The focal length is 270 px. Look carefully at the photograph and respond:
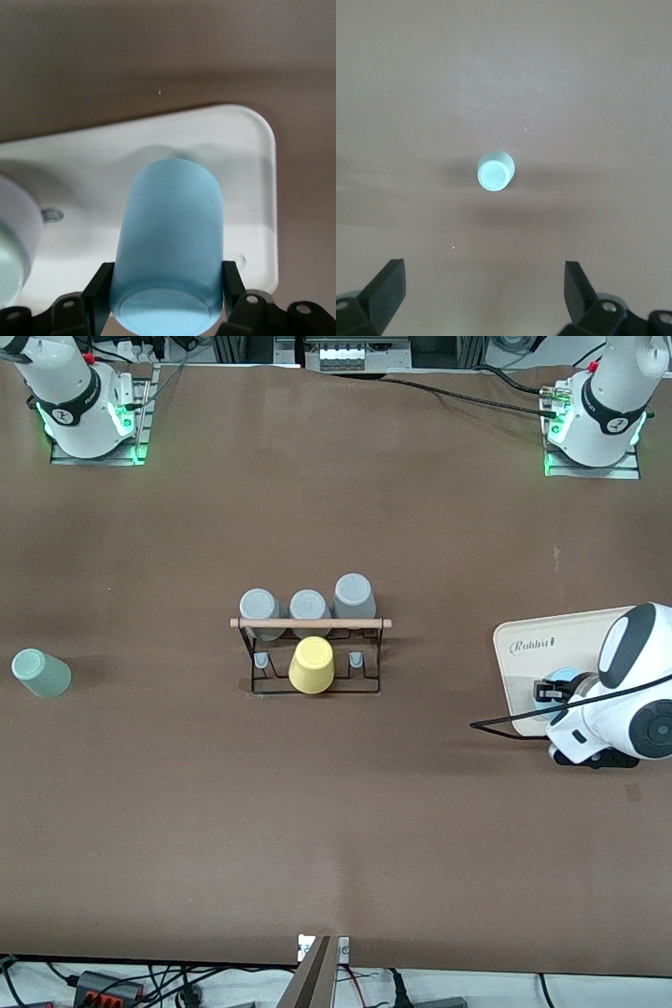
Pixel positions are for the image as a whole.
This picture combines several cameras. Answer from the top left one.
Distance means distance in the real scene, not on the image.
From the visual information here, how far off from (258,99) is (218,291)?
13.0 cm

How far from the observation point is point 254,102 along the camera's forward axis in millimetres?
188

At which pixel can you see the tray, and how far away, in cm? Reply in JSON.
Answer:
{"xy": [254, 161], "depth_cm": 20.8}

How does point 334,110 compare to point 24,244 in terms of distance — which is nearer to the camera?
point 334,110

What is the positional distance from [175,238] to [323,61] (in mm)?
148

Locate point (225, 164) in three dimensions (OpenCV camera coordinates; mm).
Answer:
(45, -3, 212)

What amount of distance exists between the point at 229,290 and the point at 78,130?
0.509 feet

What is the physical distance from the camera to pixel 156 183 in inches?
6.28

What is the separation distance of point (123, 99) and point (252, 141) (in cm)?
9.9

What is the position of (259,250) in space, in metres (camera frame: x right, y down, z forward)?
(0.089, 0.080, 0.258)

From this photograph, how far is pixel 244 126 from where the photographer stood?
0.194m

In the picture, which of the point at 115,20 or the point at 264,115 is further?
the point at 264,115

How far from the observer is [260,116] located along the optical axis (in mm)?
187

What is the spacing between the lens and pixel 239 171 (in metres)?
0.214

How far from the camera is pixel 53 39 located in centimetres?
17.9

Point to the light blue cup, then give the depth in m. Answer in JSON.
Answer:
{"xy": [170, 231], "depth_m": 0.130}

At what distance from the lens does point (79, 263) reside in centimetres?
28.8

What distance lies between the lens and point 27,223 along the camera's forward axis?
0.222 m

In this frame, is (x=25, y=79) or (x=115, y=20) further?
(x=25, y=79)
